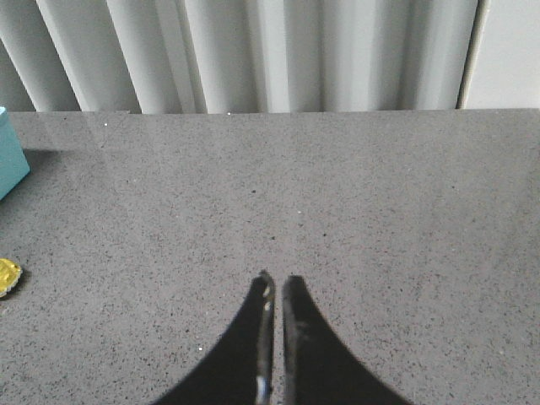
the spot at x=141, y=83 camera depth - 27.9 inches.
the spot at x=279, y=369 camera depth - 4.0 inches.
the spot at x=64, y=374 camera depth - 14.6 inches.
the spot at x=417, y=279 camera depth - 16.4 inches.
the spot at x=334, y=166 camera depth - 22.5 inches.
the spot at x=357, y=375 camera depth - 2.7 inches.
